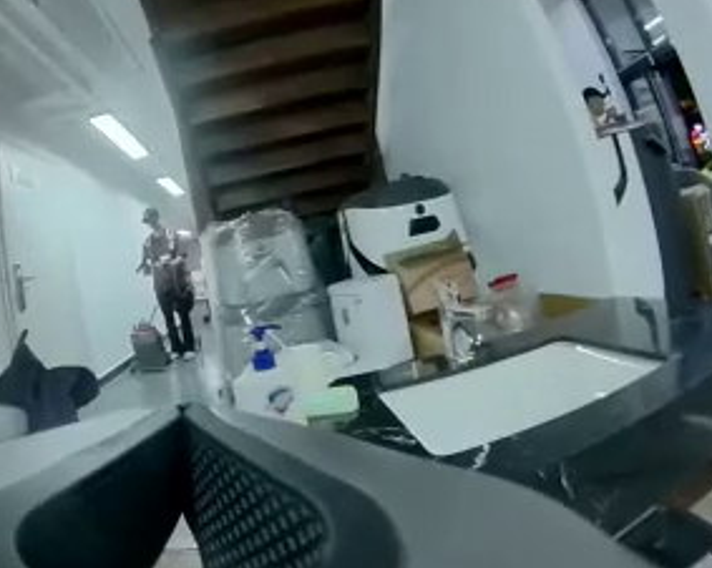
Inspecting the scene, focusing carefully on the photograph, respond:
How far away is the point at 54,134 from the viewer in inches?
90.14

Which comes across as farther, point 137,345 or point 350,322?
point 137,345

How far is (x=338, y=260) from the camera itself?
225.2cm

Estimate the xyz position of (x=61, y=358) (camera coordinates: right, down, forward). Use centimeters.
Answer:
(-195.7, 60.9, 210.9)

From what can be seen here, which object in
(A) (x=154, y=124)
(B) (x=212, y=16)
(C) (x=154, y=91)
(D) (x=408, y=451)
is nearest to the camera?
(D) (x=408, y=451)

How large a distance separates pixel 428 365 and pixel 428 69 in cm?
153.3

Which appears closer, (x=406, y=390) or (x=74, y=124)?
(x=406, y=390)

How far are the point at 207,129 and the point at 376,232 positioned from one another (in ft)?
4.254

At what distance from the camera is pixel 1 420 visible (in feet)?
0.474

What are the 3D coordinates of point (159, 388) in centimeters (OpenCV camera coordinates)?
(-145.9, 87.6, 270.2)

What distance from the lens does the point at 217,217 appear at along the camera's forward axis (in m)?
2.609

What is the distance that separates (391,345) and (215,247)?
0.902 m

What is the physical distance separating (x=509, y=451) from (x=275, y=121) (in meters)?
2.279

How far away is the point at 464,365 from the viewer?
0.835 meters

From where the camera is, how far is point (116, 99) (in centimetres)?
237.1

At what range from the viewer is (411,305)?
5.137 feet

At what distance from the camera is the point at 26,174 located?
1862 mm

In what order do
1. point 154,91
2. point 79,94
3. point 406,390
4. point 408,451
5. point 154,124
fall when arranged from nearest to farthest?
point 408,451, point 406,390, point 79,94, point 154,91, point 154,124

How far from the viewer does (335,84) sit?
215.0 cm

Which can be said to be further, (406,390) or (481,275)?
(481,275)

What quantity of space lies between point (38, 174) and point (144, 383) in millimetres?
1939

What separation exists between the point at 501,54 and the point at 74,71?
95.26 inches

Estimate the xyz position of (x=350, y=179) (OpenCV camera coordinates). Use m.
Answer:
(-0.012, -0.765, 2.845)
